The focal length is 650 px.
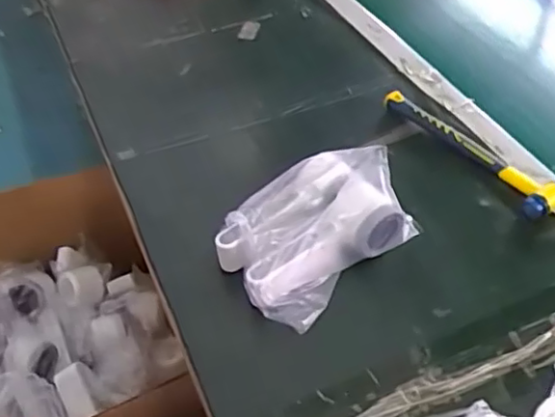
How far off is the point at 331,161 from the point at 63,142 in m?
1.451

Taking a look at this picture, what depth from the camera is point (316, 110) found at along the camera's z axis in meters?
0.828

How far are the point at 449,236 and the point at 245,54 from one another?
1.432ft

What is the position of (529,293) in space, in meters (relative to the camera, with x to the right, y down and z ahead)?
(0.236, 0.080, 0.609)

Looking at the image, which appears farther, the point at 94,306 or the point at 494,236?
the point at 94,306

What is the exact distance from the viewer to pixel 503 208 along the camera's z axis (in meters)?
0.687

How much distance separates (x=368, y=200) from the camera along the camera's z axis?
2.041ft

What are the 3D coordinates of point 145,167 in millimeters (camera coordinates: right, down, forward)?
(-159, -49, 773)

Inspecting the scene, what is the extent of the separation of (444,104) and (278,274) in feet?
1.242

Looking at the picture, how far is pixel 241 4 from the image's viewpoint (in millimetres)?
999

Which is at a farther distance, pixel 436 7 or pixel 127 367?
pixel 436 7

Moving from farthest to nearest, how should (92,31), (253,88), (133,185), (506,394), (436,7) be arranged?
1. (436,7)
2. (92,31)
3. (253,88)
4. (133,185)
5. (506,394)

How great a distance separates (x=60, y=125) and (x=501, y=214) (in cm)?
152.0

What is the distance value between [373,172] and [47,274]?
1.891 feet

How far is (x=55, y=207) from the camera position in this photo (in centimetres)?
96.1

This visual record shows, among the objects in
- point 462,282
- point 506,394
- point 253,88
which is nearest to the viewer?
point 506,394

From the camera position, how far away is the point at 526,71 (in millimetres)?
1690

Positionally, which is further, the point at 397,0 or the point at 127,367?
the point at 397,0

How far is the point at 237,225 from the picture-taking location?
610 millimetres

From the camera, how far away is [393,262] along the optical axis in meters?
0.647

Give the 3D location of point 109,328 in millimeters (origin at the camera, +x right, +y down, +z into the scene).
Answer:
(-241, 172, 925)

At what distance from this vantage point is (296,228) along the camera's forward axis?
60.7 cm

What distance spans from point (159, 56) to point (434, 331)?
57.0 cm
